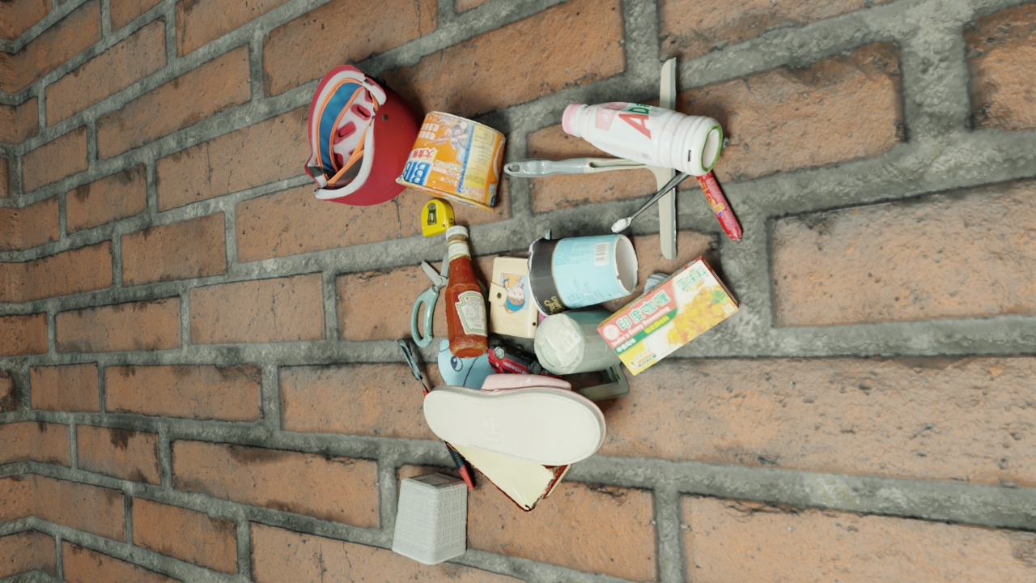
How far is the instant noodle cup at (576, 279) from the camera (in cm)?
97.3
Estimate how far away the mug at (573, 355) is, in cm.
96.7
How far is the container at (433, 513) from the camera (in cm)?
116.1
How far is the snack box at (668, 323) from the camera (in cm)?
90.8
